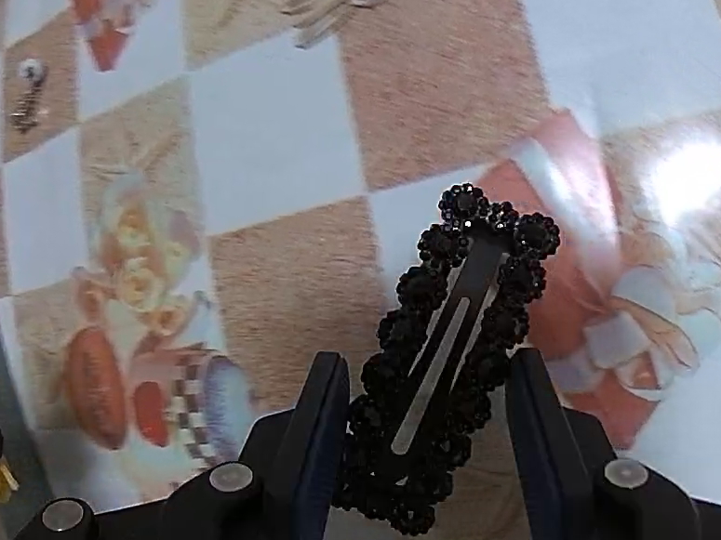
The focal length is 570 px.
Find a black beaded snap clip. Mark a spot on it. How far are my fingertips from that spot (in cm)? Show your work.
Where the fingertips would meet: pixel (429, 383), depth ≈ 12.9 cm
Black beaded snap clip: pixel (420, 411), depth ≈ 11.6 cm
Forward = object depth − fingertip depth = 11.6 − 12.9 = -1.3 cm
Right of the fingertips ≈ -0.2 cm
Down from the fingertips ≈ 0.3 cm
Straight-line distance = √(forward² + right² + down²) = √((-1.3)² + (-0.2)² + 0.3²) = 1.3 cm
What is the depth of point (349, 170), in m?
0.186
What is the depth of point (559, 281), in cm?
16.7
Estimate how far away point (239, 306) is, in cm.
19.2
